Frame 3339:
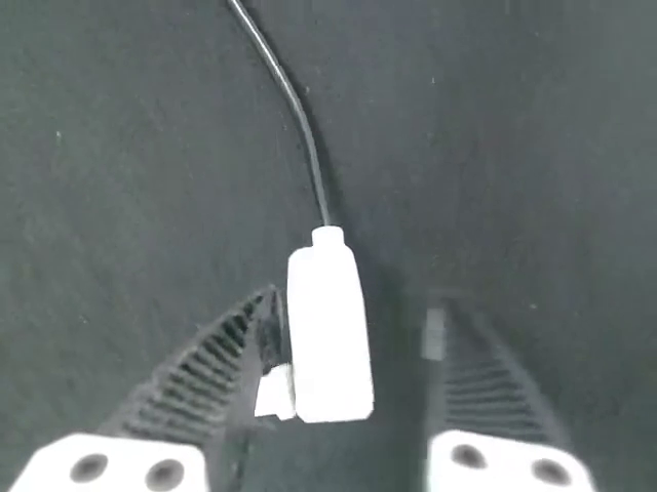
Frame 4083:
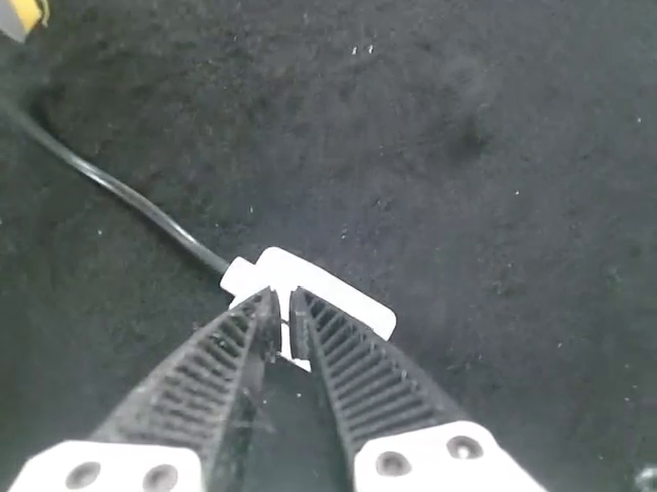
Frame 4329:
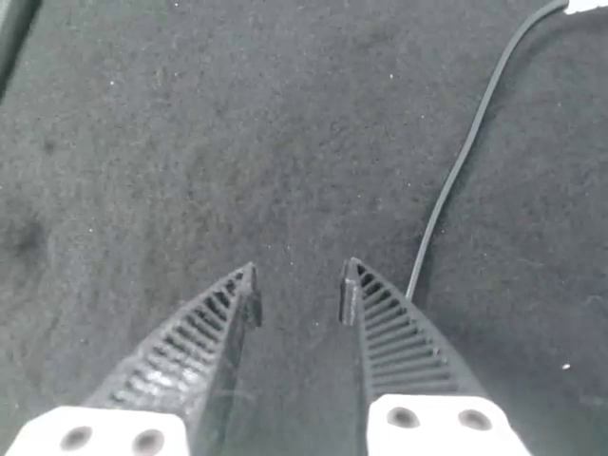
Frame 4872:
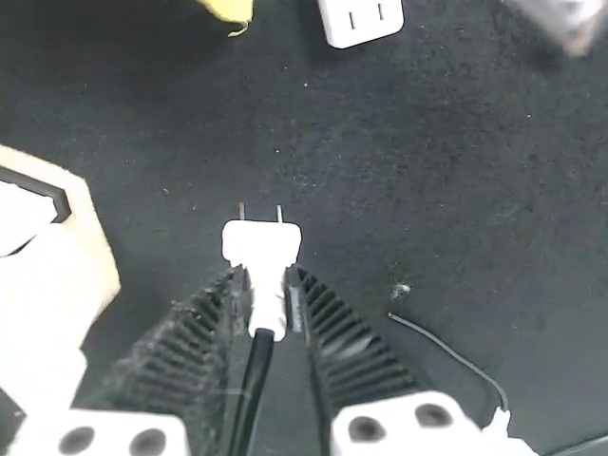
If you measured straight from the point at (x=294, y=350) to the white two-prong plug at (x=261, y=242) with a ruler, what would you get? Approx. 6.0 inches.
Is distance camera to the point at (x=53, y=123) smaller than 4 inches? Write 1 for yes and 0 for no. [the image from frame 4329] 0
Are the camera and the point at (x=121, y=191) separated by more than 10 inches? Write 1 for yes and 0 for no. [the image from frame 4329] 0
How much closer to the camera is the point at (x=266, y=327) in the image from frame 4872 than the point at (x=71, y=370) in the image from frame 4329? 2.0 inches.
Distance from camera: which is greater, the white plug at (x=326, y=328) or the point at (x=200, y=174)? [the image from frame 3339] The point at (x=200, y=174).
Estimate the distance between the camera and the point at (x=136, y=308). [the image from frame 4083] Approx. 6.3 inches.
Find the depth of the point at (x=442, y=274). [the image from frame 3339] Approx. 6.3 inches.
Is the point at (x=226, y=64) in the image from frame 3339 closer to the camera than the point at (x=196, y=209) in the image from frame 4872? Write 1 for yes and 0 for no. 1
